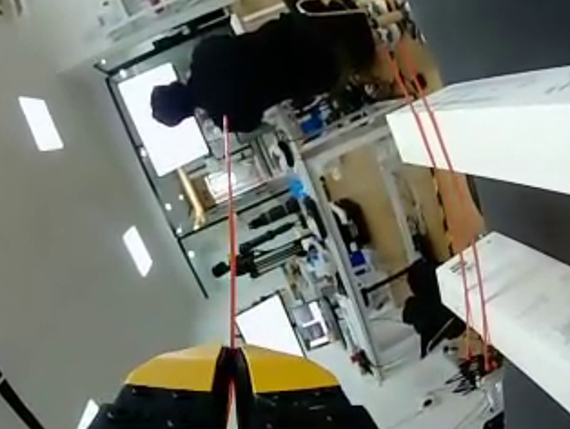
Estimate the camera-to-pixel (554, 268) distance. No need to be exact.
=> 0.4 m
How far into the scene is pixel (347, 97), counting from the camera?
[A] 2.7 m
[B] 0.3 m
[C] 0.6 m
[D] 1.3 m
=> [A] 2.7 m
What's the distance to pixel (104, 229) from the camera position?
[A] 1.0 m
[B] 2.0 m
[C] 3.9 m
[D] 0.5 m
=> [C] 3.9 m
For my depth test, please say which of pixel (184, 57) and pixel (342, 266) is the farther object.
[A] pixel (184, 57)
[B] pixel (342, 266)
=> [A] pixel (184, 57)
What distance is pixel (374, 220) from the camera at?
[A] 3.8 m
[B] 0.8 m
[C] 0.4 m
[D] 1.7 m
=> [A] 3.8 m
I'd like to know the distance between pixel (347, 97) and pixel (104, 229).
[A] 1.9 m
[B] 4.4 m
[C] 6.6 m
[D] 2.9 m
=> [D] 2.9 m
